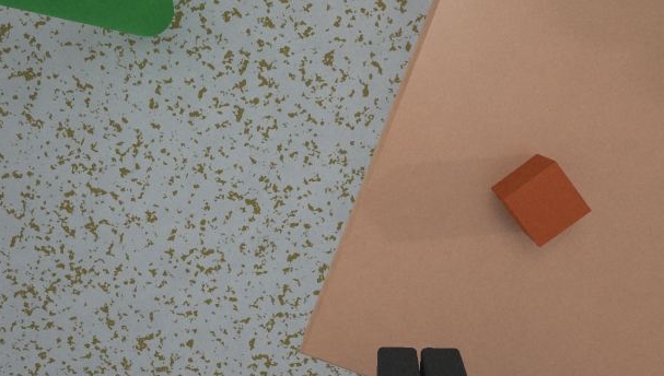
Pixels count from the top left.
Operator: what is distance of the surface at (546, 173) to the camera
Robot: 225 millimeters.
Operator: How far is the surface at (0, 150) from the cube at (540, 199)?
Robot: 961 millimeters.
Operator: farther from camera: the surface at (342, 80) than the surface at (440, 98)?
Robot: Yes.
